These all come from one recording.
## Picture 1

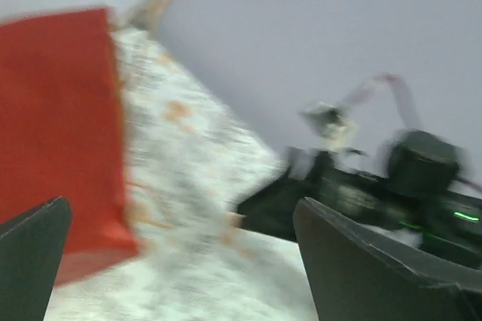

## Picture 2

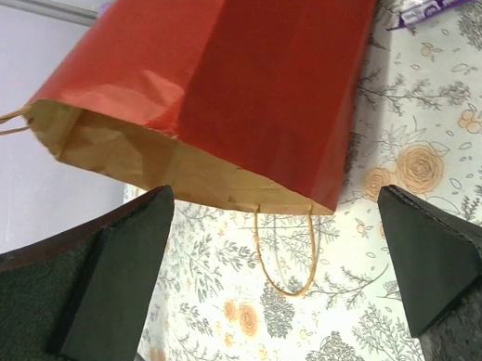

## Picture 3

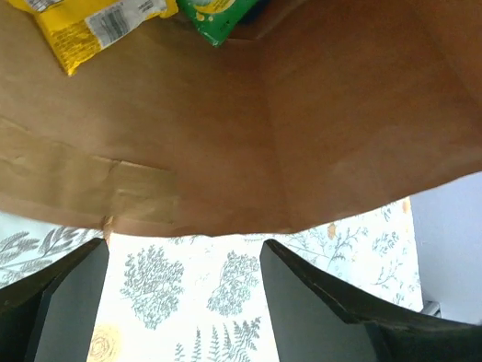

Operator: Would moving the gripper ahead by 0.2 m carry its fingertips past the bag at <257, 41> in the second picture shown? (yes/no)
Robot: Yes
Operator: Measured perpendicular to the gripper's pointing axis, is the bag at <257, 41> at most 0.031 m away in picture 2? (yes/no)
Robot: Yes
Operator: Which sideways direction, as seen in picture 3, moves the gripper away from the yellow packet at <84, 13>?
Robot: right
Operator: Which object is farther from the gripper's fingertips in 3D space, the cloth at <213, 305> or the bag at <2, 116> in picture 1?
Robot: cloth
